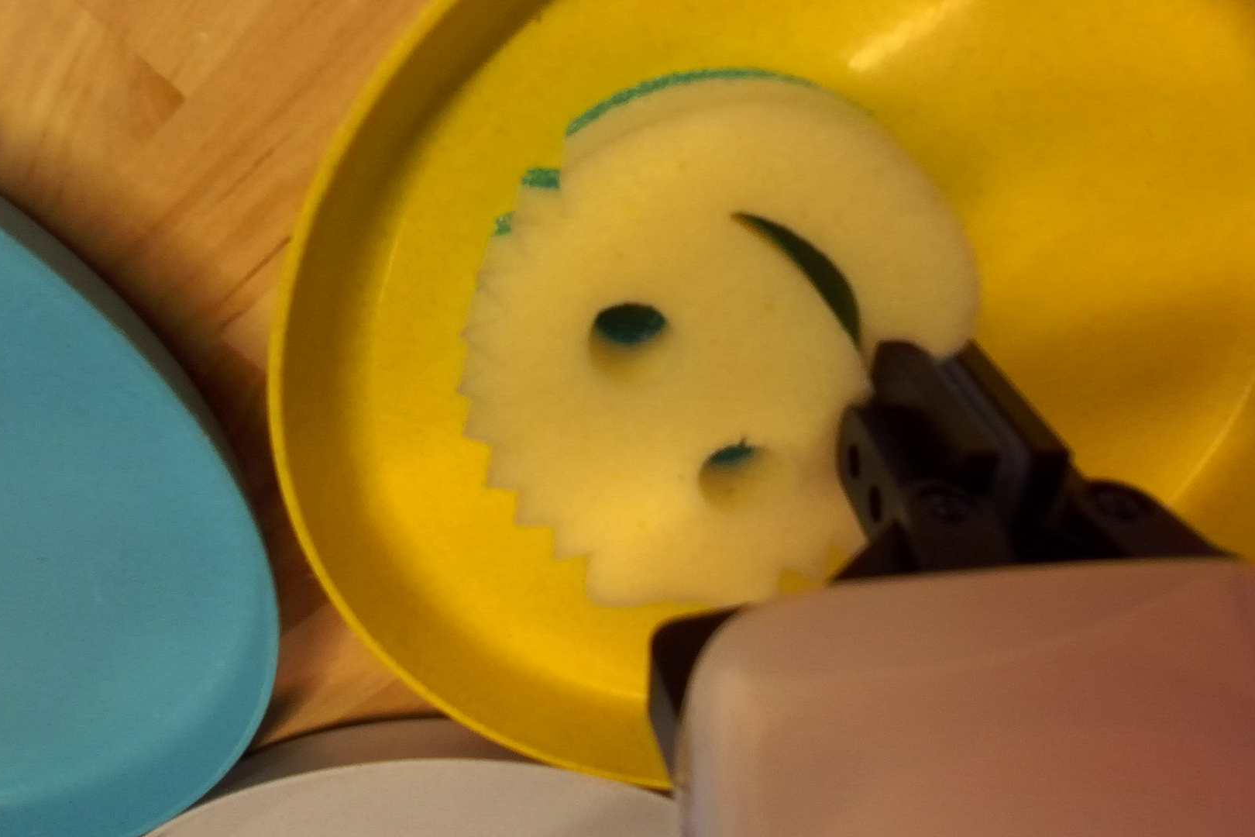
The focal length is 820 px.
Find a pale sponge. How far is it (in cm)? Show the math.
Pixel: (663, 361)
Opposite edges: (586, 557), (832, 93)
Size in the image = sqrt((832 - 586)^2 + (557 - 93)^2) = 525 px
Actual size: about 9.6 cm
Depth = focal length * actual size / size in the image = 820 * 9.6 / 525 = 15.0 cm
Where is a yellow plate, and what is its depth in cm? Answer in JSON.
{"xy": [1118, 126], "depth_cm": 17.0}
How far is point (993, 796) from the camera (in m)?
0.060
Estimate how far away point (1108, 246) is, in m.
0.185
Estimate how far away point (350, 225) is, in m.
0.162
